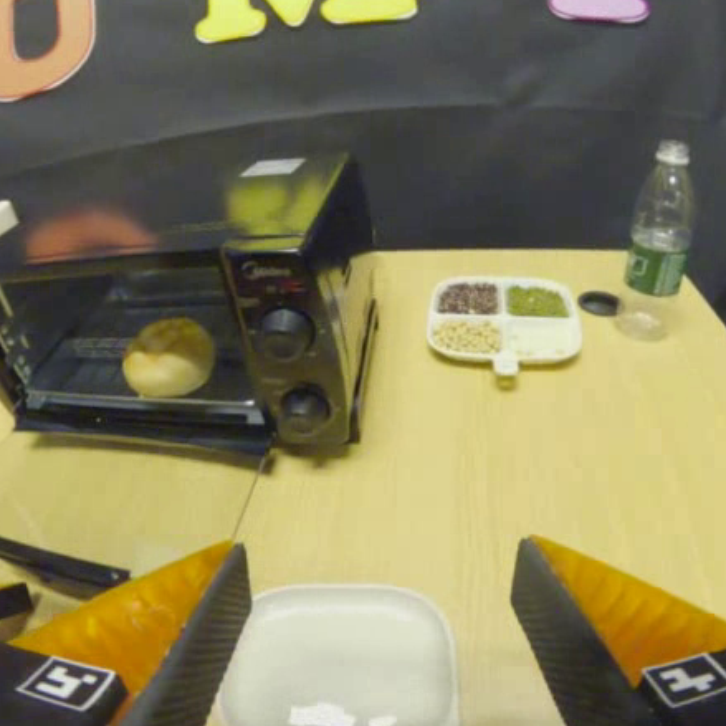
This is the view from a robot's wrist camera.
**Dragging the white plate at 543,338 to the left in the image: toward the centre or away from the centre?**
toward the centre

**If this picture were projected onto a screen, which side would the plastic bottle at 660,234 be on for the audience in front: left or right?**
right

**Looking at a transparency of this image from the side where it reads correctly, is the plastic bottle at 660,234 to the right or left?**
right

